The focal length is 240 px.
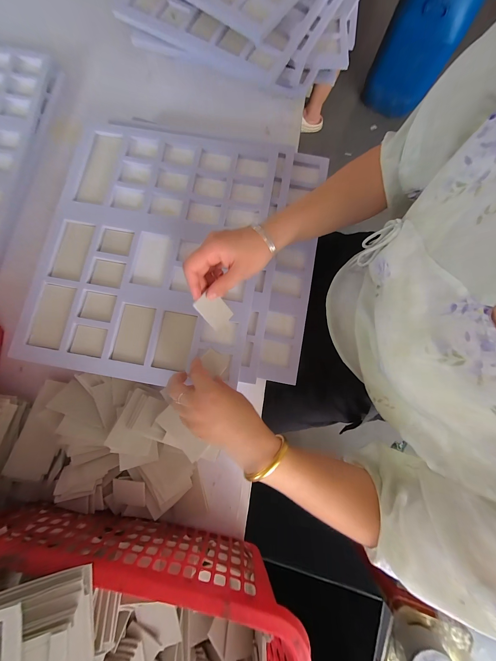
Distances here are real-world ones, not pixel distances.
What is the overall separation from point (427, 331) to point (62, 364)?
18.40 inches

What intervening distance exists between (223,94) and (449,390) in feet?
2.220

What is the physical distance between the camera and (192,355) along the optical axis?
14.02 inches

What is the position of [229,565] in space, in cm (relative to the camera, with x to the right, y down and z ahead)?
(-2.4, 30.7, 31.2)

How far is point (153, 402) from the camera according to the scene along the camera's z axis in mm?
376

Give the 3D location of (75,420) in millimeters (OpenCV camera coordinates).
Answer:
(-260, 135, 359)

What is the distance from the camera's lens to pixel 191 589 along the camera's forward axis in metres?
0.243

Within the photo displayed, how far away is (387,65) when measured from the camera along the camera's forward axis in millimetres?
1124

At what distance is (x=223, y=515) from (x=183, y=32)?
87.0 cm

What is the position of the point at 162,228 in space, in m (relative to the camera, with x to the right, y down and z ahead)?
(-0.142, -0.169, 0.393)

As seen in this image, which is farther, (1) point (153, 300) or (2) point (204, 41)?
(2) point (204, 41)

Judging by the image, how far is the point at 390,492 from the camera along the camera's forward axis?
27.7 centimetres

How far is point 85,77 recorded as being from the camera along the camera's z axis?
521mm

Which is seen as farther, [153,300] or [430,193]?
[153,300]

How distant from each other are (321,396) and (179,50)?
0.726 m

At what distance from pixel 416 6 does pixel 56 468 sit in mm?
1858

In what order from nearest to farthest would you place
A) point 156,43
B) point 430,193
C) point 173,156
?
point 430,193, point 173,156, point 156,43

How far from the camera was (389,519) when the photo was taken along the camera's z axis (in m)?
0.254

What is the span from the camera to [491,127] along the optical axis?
17.1cm

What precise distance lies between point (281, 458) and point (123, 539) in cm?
25.5

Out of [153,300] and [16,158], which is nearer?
[153,300]

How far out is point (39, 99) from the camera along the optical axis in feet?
1.587

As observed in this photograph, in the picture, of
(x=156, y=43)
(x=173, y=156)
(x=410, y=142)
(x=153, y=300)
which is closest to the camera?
(x=410, y=142)
